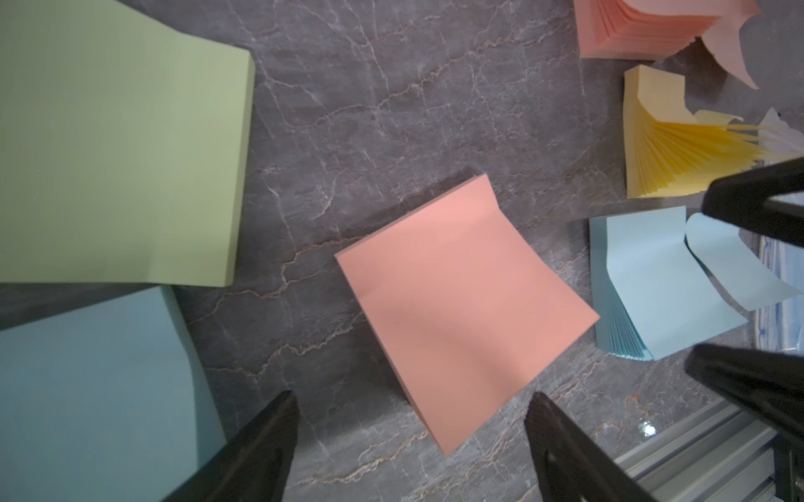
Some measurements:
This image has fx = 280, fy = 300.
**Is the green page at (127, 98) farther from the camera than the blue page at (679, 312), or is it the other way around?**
The blue page

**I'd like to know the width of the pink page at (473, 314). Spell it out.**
Eight centimetres

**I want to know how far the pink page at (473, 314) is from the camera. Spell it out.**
Eleven centimetres

